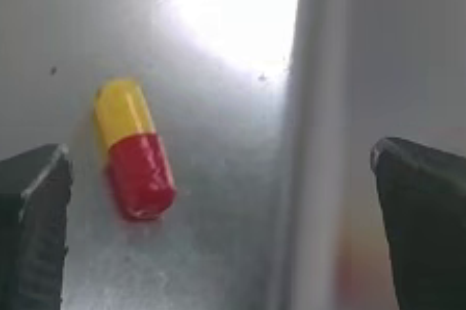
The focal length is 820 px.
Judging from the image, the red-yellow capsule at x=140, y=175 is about 2.0 centimetres long.
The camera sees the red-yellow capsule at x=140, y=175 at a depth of 11.2 centimetres.
